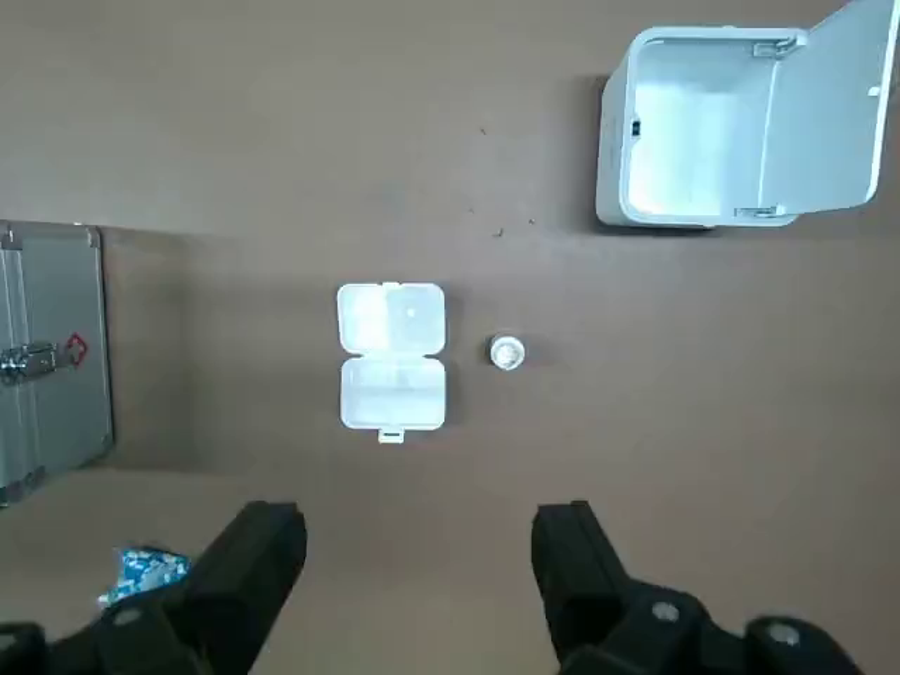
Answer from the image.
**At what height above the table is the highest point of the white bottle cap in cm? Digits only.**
4.6

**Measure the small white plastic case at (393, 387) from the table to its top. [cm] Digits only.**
2.5

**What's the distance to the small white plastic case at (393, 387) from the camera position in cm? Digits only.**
57.8

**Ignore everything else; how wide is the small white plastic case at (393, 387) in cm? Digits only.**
10.2

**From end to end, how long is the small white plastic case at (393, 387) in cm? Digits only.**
16.3

